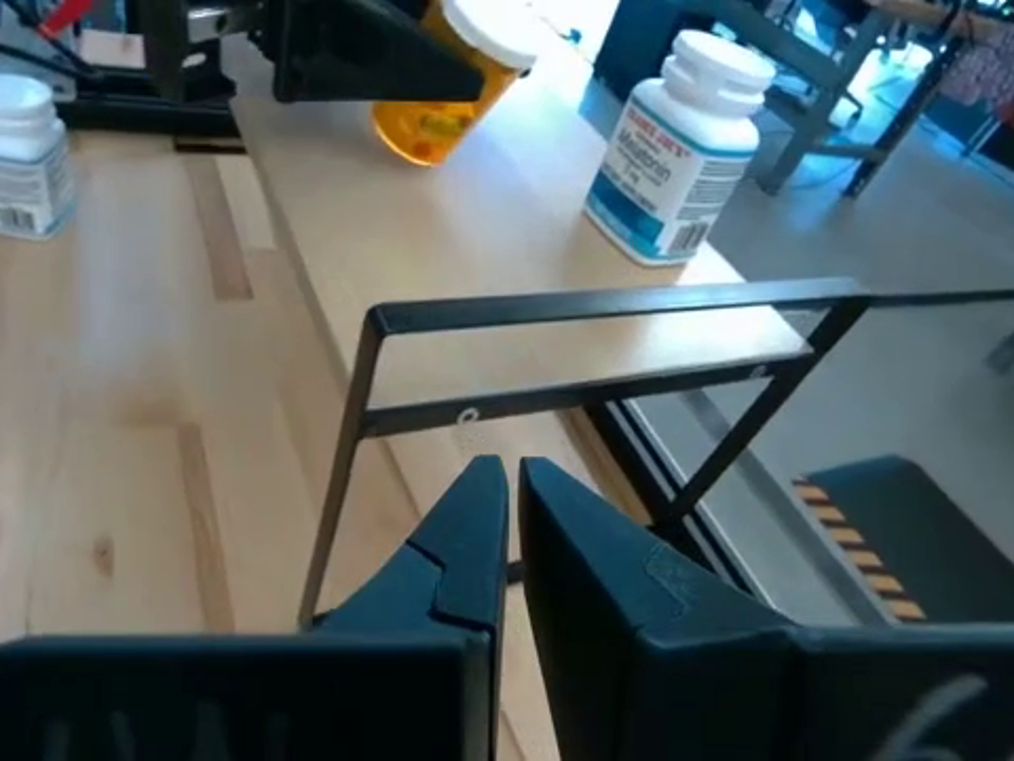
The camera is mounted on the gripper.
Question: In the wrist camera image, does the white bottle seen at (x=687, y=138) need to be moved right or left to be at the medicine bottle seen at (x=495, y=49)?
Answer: Left

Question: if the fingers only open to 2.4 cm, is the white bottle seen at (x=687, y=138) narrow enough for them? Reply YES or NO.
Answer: NO

